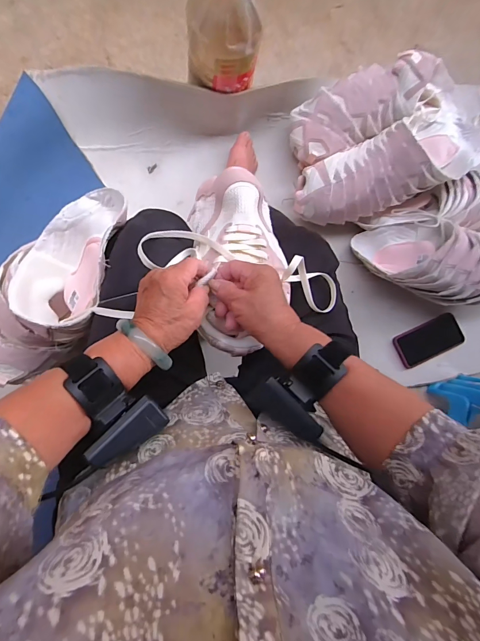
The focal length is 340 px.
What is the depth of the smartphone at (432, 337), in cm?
82.7
